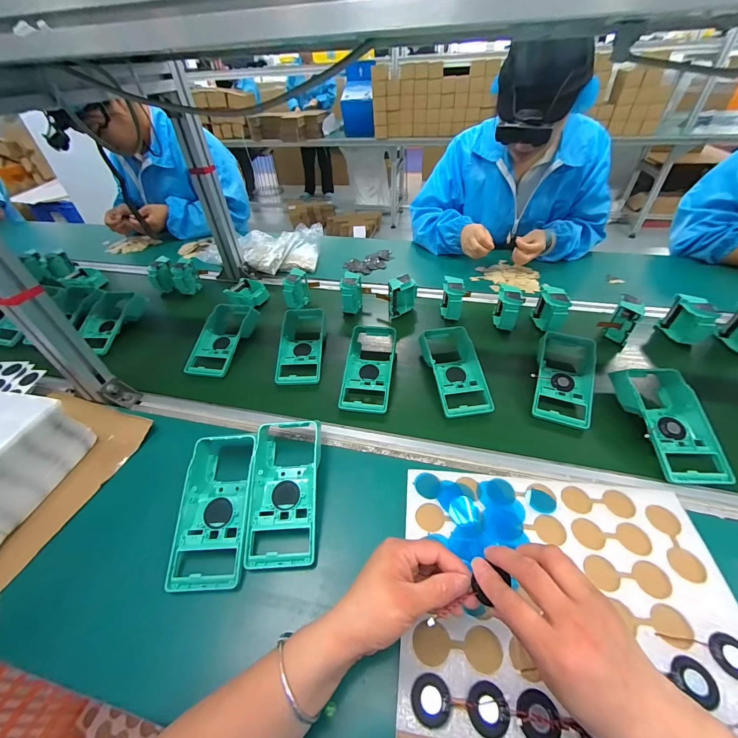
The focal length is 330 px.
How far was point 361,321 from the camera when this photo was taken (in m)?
0.749

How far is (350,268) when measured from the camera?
0.941 metres

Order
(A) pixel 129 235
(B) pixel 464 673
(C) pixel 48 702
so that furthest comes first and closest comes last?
(A) pixel 129 235 > (C) pixel 48 702 > (B) pixel 464 673

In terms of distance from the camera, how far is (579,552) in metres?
0.367

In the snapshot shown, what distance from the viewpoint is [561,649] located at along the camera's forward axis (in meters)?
0.207

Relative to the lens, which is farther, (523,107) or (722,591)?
(523,107)

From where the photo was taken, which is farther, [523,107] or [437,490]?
[523,107]

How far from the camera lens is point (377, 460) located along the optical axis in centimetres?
47.5

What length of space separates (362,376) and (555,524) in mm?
347

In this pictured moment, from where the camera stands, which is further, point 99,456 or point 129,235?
point 129,235

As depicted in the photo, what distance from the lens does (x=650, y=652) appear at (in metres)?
0.307

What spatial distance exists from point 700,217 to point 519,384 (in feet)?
2.780

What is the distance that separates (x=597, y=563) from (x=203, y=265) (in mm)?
1016

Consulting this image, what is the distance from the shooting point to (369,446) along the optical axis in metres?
0.491

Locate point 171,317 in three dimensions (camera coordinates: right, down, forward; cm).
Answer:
(-52.1, -13.5, 87.0)

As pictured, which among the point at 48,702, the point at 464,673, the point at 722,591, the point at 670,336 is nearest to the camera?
the point at 464,673

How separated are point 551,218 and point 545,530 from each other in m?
0.891

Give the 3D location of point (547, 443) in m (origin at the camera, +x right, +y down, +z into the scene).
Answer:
(0.277, 0.116, 0.512)

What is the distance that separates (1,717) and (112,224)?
50.93 inches

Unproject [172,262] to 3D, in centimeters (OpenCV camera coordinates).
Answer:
(-52.0, -28.3, 87.3)

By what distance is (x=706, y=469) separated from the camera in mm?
452

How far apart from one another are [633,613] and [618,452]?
22.8cm

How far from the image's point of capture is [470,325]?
27.68 inches
